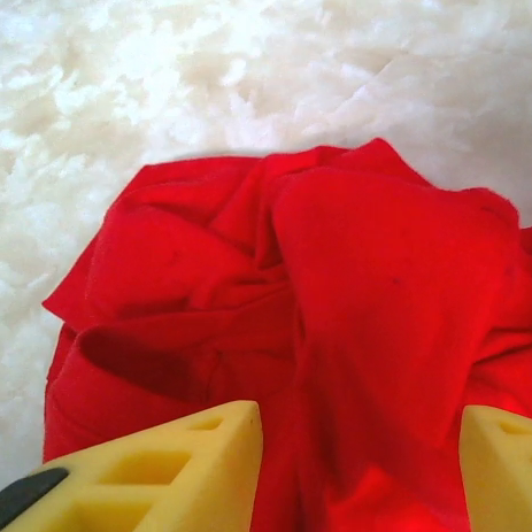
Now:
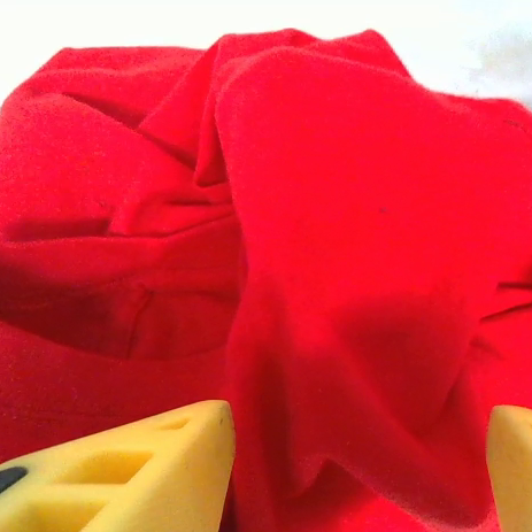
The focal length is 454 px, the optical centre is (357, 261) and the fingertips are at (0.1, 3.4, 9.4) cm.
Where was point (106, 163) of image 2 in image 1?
[185, 256]
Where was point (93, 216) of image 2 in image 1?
[178, 297]
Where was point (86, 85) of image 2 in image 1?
[165, 196]
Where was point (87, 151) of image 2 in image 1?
[170, 247]
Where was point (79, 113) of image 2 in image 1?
[162, 219]
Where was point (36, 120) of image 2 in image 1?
[130, 226]
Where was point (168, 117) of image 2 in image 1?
[230, 218]
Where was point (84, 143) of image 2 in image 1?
[167, 241]
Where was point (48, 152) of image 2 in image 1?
[141, 250]
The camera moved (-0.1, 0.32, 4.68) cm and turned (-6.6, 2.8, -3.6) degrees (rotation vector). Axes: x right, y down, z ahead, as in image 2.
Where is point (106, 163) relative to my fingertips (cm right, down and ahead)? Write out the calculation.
Match in image 1: (185, 256)
Lens distortion: small
Corrected for the turn = (185, 256) rotated by (6.6, -2.8, 3.6) degrees = (160, 191)
Shift in x = 160 - 106 = 54 px
Pixels from centre = 160 - 357 = -197 px
Depth = (focal length * move right - pixels from centre * move ahead) / shift = (454 * (-0.1) - (-197) * 4.68) / 54 = (-45.4 - (-921.96)) / 54 = 876.56 / 54 = 16.2 cm
Right of the camera = (x - centre x) * depth / focal length = (106 - 357) * 16.2 / 454 = -9.0 cm
Down from the camera = (y - centre y) * depth / focal length = (163 - 261) * 16.2 / 454 = -3.5 cm
From the fingertips = (right, down, depth) - fingertips = (-9.0, -3.5, 16.2) - (0.1, 3.4, 9.4) = (-9.1, -6.9, 6.8) cm
Would closing now pinch that exact spot? no
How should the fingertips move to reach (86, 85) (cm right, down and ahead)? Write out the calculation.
Match in image 1: (165, 196)
Lens distortion: small
Corrected for the turn = (165, 196) rotated by (6.6, -2.8, 3.6) degrees = (139, 126)
Shift in x = 139 - 86 = 53 px
Pixels from centre = 139 - 357 = -218 px
Depth = (focal length * move right - pixels from centre * move ahead) / shift = (454 * (-0.1) - (-218) * 4.68) / 53 = (-45.4 - (-1020.24)) / 53 = 974.84 / 53 = 18.4 cm
Right of the camera: about -11.2 cm
Down from the camera: about -7.2 cm
From the fingertips = (right, down, depth) - fingertips = (-11.2, -7.2, 18.4) - (0.1, 3.4, 9.4) = (-11.3, -10.6, 9.0) cm
Would closing now pinch that exact spot? no
